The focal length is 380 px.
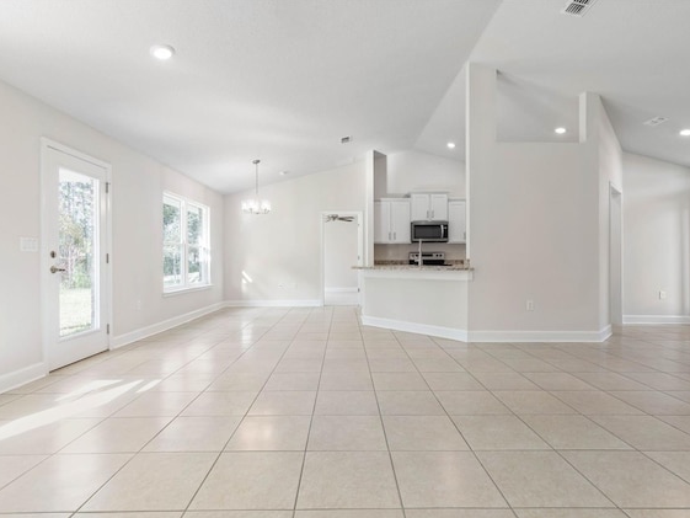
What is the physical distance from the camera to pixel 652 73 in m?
3.83

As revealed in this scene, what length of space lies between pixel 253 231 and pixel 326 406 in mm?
6236

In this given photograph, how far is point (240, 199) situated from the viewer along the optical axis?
8.33m

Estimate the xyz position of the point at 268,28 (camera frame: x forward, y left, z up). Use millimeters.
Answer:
(2964, 596, 1801)

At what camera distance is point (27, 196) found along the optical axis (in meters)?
3.22

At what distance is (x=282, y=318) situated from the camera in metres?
6.72

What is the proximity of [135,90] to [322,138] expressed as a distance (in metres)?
2.98

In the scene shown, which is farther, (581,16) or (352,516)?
(581,16)

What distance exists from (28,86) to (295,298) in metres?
5.87

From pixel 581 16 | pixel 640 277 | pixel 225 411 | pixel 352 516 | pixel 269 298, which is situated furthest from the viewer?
pixel 269 298

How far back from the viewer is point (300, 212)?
27.0 ft

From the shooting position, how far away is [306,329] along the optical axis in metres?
5.63

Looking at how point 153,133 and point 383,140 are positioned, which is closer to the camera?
point 153,133

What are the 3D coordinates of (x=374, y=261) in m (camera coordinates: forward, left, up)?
(7.84, -0.62, -0.05)

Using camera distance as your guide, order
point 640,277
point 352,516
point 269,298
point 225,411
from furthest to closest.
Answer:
point 269,298 → point 640,277 → point 225,411 → point 352,516

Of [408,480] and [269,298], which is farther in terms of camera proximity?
[269,298]

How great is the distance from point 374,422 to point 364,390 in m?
0.58

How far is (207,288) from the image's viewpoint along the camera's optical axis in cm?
738

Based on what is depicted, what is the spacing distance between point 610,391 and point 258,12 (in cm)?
385

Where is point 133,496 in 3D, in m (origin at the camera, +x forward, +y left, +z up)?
(1.62, 0.91, -1.02)

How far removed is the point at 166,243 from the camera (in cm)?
605

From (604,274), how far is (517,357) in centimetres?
191

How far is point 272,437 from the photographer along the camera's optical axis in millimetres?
2137
